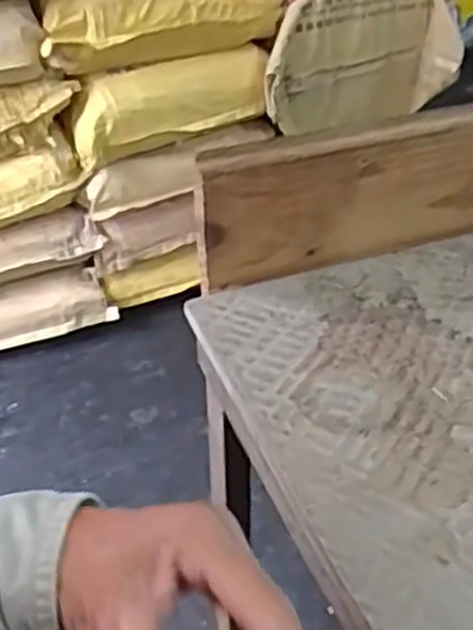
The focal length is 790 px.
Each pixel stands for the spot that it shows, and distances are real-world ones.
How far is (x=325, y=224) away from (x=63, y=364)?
1093mm

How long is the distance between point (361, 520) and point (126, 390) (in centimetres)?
117.1

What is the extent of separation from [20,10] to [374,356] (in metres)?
1.008

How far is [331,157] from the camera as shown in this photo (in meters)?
0.498

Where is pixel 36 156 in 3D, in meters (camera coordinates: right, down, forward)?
(-0.348, -0.276, 1.393)

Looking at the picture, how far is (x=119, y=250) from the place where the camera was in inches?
60.37

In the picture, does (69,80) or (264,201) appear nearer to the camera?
(264,201)

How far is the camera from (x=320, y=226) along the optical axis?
537 mm

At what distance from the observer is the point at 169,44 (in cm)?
137.8

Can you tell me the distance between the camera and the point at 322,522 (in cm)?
39.2

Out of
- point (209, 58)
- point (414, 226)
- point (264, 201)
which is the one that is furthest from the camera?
point (209, 58)

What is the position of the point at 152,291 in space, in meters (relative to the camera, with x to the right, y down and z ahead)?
(-0.170, -0.048, 1.613)

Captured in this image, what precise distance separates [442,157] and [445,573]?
283 millimetres

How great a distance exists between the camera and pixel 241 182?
1.588 feet

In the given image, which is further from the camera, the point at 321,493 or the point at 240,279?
the point at 240,279

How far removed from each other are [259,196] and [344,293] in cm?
9.0

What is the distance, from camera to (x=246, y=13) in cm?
138.8

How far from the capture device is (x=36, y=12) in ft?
4.154

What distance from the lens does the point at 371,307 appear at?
52.1 cm

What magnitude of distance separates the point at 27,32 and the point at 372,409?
1.039 m

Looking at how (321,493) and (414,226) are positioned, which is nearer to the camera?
(321,493)

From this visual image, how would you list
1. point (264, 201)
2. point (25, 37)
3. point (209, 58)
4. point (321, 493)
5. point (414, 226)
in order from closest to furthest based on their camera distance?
point (321, 493) → point (264, 201) → point (414, 226) → point (25, 37) → point (209, 58)

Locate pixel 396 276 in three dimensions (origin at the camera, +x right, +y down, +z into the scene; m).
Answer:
(0.111, -0.027, 0.548)
